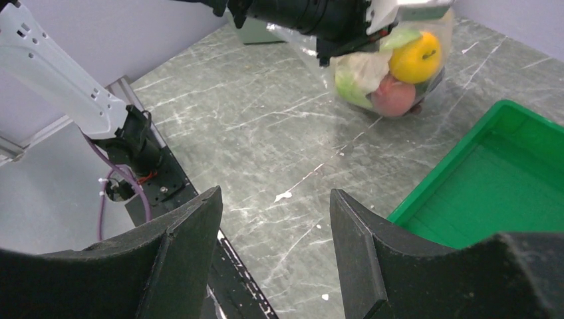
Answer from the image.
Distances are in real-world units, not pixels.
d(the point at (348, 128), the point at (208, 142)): 11.3 in
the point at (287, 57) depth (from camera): 26.9 in
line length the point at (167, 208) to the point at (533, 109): 27.3 in
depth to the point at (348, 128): 22.1 in
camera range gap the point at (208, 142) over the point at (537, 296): 22.5 in
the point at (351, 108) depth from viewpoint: 22.9 in
